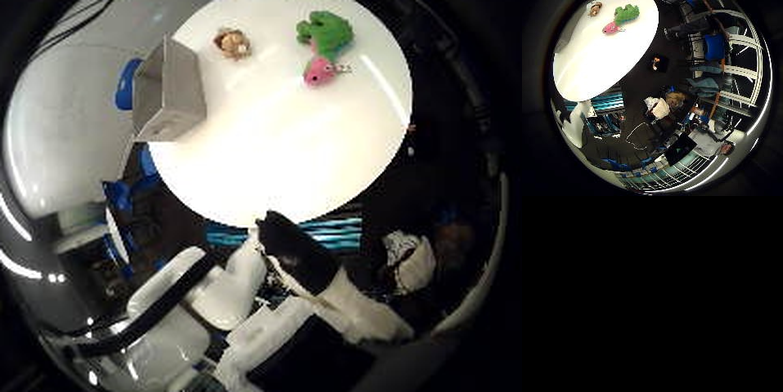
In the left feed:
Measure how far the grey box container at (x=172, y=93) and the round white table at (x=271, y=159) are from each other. 32.3cm
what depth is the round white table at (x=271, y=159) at 36.4cm
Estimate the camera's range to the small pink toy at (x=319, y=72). 22.1cm
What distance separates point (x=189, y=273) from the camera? 21.2cm
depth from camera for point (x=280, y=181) 36.8cm
